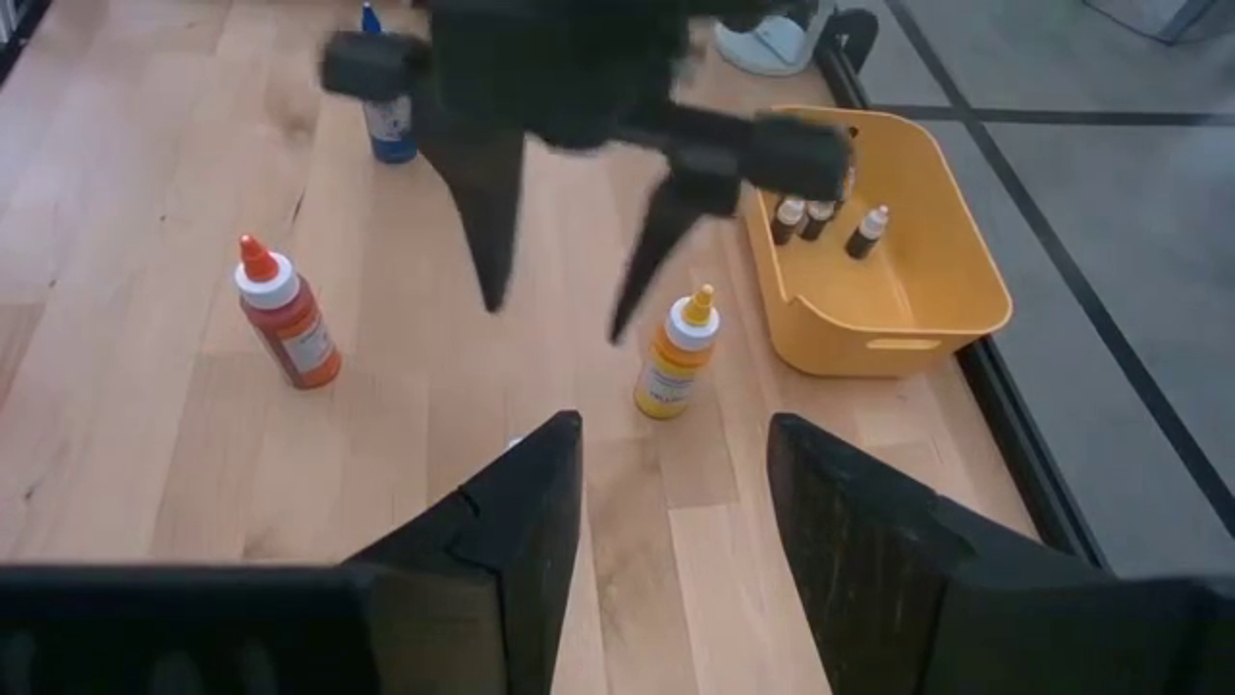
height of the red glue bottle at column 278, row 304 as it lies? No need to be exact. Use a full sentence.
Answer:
As it sits, the red glue bottle at column 278, row 304 is 10 cm tall.
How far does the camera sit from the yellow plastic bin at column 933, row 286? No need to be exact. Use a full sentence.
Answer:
The z-distance from the camera to the yellow plastic bin at column 933, row 286 is 46 cm.
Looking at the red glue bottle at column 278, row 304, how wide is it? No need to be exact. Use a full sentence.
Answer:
The red glue bottle at column 278, row 304 measures 3 cm across.
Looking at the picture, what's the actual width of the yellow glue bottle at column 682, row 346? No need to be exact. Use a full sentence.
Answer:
The yellow glue bottle at column 682, row 346 is approximately 3 cm in width.
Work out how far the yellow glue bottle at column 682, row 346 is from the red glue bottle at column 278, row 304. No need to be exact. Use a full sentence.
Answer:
The 3D distance between the yellow glue bottle at column 682, row 346 and the red glue bottle at column 278, row 304 comes to 21 cm.
